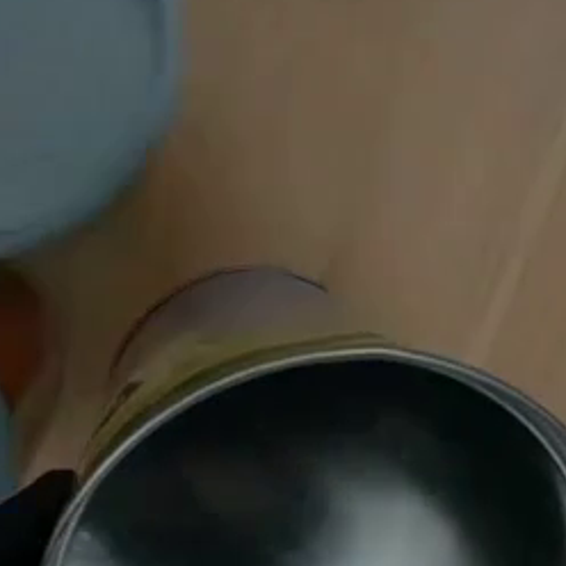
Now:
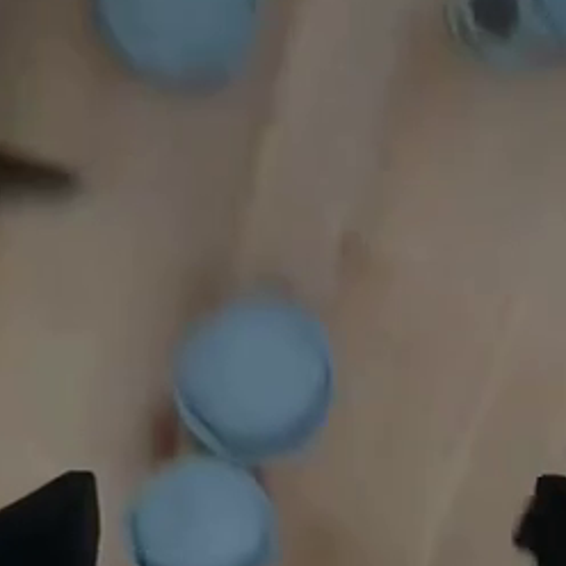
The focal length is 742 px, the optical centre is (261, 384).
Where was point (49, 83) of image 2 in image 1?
out of view
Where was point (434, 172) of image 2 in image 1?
out of view
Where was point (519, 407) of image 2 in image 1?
out of view
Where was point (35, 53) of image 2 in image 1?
out of view
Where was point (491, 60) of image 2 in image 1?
out of view
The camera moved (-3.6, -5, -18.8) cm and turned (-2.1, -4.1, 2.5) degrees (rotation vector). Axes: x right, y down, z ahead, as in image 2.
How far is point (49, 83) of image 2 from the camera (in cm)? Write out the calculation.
In image 1: out of view, so can't triangulate
Depth ≈ 30.4 cm
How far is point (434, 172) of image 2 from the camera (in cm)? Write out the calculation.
In image 1: out of view, so can't triangulate
Depth ≈ 32.8 cm
